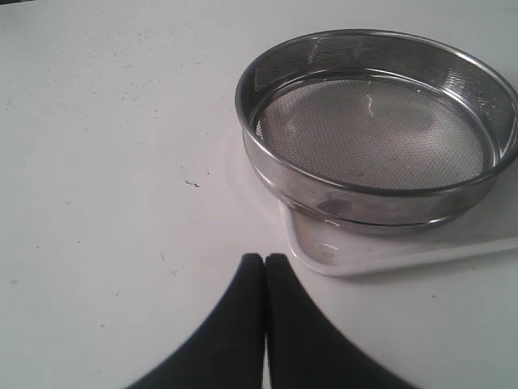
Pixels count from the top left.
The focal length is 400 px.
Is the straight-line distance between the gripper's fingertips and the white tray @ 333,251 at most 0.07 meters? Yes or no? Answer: no
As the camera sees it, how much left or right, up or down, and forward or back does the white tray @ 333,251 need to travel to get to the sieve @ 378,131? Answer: right: 0.052 meters, up: 0.089 meters and forward: 0.074 meters
